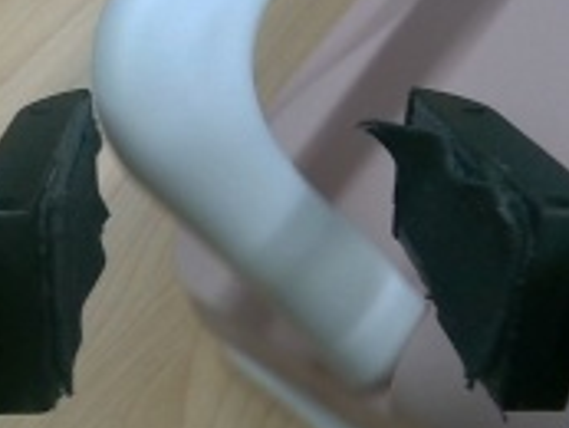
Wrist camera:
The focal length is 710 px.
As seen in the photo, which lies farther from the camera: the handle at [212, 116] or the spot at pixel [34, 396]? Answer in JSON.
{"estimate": "handle at [212, 116]"}
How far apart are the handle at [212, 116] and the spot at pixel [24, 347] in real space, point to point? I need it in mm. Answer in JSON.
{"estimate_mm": 55}
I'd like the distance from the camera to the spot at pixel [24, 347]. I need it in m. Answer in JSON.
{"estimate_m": 0.083}
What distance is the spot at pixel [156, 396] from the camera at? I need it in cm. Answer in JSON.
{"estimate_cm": 31.2}
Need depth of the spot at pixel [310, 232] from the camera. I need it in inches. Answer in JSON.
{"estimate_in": 5.2}
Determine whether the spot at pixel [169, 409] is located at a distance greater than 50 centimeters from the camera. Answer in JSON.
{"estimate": false}
